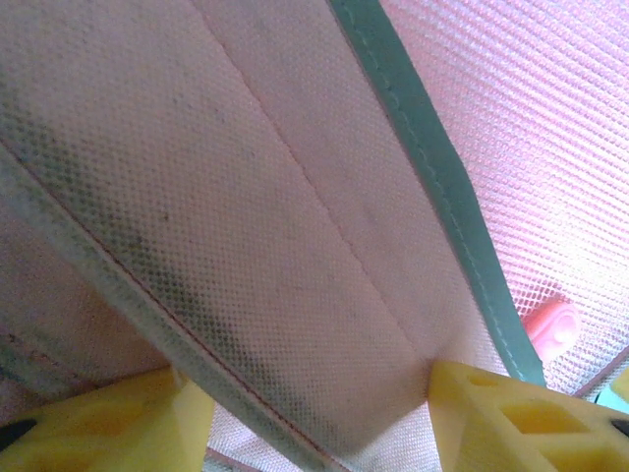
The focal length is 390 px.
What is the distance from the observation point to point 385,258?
8.6cm

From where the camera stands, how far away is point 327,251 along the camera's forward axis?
80 mm

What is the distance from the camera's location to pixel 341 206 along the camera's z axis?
8.1 centimetres

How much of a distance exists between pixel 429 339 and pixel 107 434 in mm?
69

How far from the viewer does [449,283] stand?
0.093 meters

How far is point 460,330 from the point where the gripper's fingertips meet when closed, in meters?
0.037

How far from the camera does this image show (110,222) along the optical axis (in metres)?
0.062

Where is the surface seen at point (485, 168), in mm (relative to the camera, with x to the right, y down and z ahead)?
(47, -19, 106)

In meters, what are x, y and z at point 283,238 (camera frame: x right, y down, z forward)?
(-0.006, 0.000, 0.075)

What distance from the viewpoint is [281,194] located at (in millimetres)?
75

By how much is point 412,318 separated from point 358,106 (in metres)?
0.049

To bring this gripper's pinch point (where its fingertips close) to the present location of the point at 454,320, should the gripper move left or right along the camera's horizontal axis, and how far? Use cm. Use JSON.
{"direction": "right", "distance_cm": 3.3}

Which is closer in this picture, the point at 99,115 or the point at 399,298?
the point at 99,115

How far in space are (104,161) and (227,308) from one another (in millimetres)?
32

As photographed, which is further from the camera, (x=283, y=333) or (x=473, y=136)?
(x=473, y=136)

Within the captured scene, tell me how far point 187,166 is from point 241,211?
0.040 feet

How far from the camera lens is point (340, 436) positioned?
8.5 centimetres

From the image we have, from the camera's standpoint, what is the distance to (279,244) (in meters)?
0.075

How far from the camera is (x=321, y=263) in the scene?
0.261ft

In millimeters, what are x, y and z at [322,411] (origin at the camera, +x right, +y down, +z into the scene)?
(2, 37, 82)

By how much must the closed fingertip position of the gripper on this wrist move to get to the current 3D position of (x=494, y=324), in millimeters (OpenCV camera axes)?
(46, -12, 6)

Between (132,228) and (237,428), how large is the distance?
0.187ft

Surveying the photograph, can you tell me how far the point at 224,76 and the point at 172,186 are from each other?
22 mm

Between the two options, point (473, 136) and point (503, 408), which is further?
point (473, 136)
